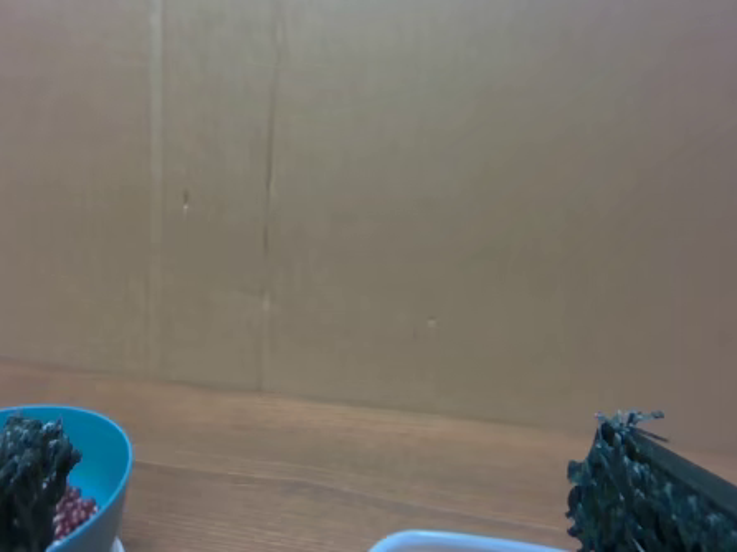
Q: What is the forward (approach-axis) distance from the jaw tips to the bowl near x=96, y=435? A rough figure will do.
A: That'd be 22 cm.
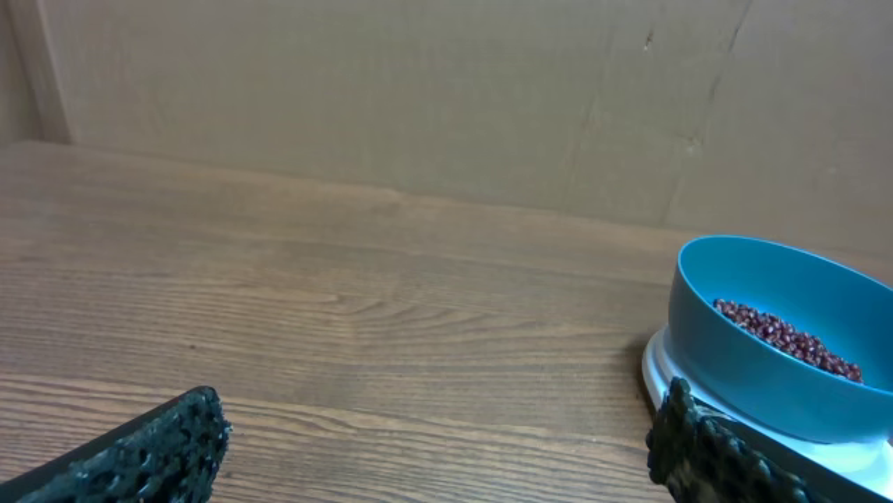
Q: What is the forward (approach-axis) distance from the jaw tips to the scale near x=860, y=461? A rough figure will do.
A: That'd be 12 cm.
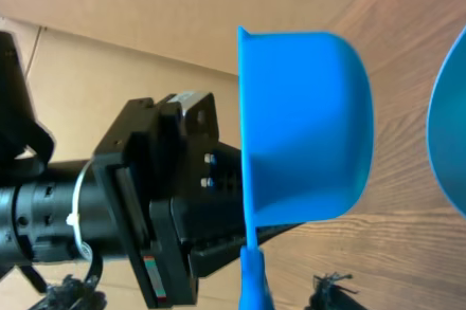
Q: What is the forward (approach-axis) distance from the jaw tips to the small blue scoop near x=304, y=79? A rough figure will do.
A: That'd be 5 cm.
